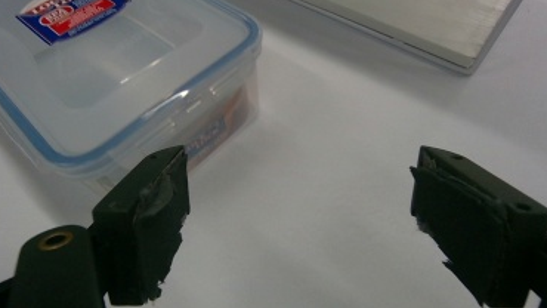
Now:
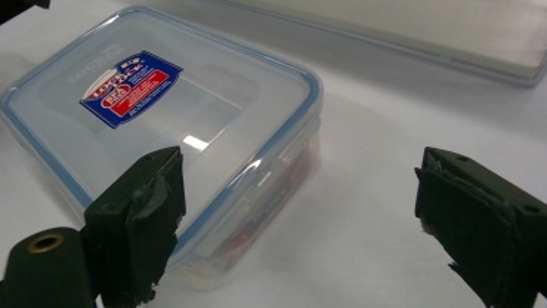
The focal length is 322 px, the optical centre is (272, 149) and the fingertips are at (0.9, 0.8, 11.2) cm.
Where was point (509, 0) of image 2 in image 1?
out of view
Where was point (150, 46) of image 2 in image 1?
out of view
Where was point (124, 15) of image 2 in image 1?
out of view
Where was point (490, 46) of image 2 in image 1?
[438, 35]
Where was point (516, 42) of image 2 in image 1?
[460, 34]
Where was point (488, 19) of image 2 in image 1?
[440, 11]
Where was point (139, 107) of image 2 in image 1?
[80, 28]
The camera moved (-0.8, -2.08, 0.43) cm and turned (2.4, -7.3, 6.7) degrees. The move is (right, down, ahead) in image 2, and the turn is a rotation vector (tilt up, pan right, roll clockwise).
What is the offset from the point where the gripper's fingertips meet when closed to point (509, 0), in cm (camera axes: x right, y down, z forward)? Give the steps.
In image 1: out of view, so can't triangulate
Estimated depth ≈ 24.0 cm
Right of the camera ≈ 17.9 cm
Down from the camera ≈ -11.2 cm
Offset = (right, down, depth) - fingertips = (17.9, -11.2, 24.0) - (0.9, 0.8, 11.2) = (17.0, -12.0, 12.8) cm
Between the fingers? no
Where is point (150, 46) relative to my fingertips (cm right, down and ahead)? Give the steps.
In image 1: out of view, so can't triangulate
Estimated depth ≈ 21.9 cm
Right of the camera = (x - centre x) × depth / focal length = (150 - 272) × 21.9 / 322 = -8.3 cm
Down from the camera = (y - centre y) × depth / focal length = (46 - 149) × 21.9 / 322 = -7.0 cm
Offset = (right, down, depth) - fingertips = (-8.3, -7.0, 21.9) - (0.9, 0.8, 11.2) = (-9.2, -7.8, 10.7) cm
Between the fingers? no
